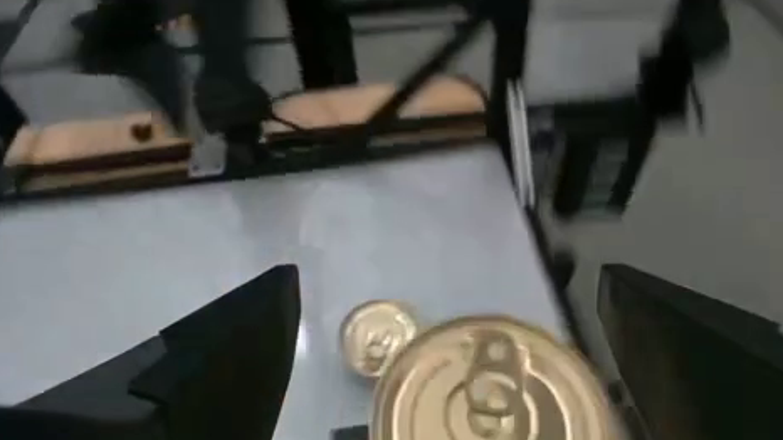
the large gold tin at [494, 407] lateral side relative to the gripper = right
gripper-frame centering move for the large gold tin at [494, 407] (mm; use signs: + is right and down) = [24, 77]
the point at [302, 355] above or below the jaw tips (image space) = below
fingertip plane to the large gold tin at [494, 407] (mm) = 59
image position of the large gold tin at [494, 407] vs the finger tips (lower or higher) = lower
